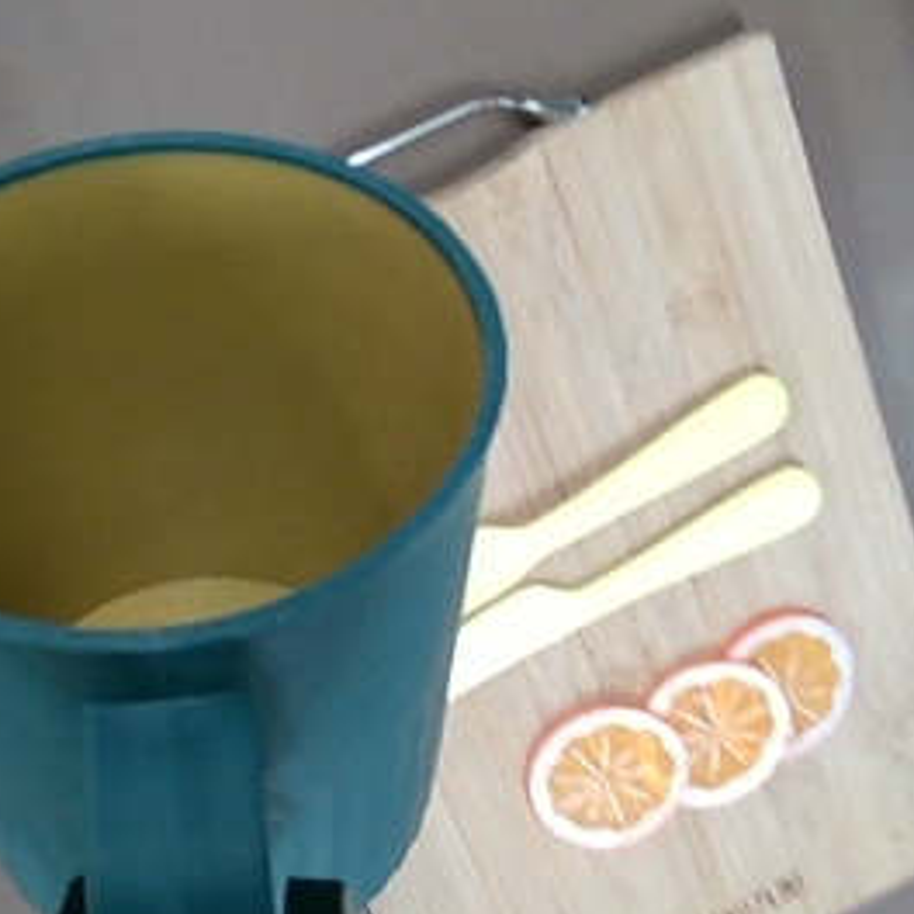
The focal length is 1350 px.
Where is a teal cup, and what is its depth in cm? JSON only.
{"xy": [143, 410], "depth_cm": 20.4}
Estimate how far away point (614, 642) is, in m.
0.477
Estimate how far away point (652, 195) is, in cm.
43.8
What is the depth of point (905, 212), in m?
0.474
